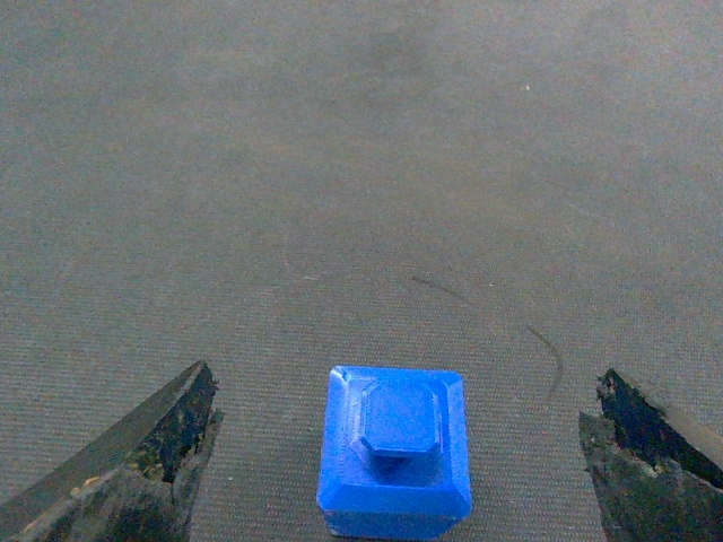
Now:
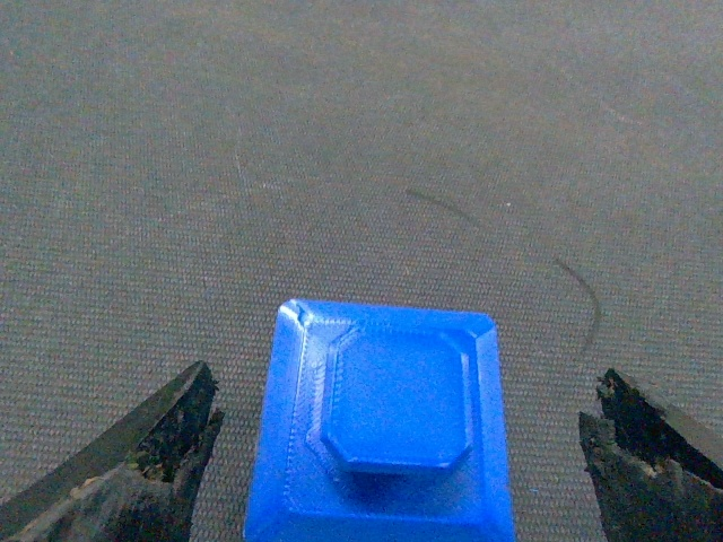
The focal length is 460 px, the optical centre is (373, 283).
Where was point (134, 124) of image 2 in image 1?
[208, 234]
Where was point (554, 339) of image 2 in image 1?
[525, 388]
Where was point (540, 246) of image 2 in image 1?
[515, 317]
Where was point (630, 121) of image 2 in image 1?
[588, 213]
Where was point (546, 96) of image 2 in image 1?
[520, 196]
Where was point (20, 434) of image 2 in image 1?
hidden
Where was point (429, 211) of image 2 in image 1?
[430, 293]
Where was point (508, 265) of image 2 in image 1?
[491, 333]
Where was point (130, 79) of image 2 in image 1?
[203, 199]
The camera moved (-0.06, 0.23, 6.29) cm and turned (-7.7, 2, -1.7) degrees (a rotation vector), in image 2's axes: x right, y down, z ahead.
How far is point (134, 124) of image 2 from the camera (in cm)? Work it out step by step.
In image 1: (208, 234)
Lens distortion: small
With the camera's turn undone = (208, 234) rotated by (7.7, -2, 1.7) degrees = (188, 164)
Parallax in x = 188 − 134 = 54 px
Pixels from centre = 188 − 373 = -185 px
Depth = (focal length × move right − pixels from centre × move ahead) / parallax = (460 × (-0.06) − (-185) × 6.29) / 54 = (-27.6 − (-1163.65)) / 54 = 1136.05 / 54 = 21.0 cm
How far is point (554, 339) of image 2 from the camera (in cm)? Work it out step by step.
In image 1: (525, 388)
Lens distortion: small
With the camera's turn undone = (525, 388) rotated by (7.7, -2, 1.7) degrees = (502, 328)
Parallax in x = 502 − 554 = -52 px
Pixels from centre = 502 − 373 = 129 px
Depth = (focal length × move right − pixels from centre × move ahead) / parallax = (460 × (-0.06) − 129 × 6.29) / (-52) = (-27.6 − 811.41) / (-52) = -839.01 / (-52) = 16.1 cm
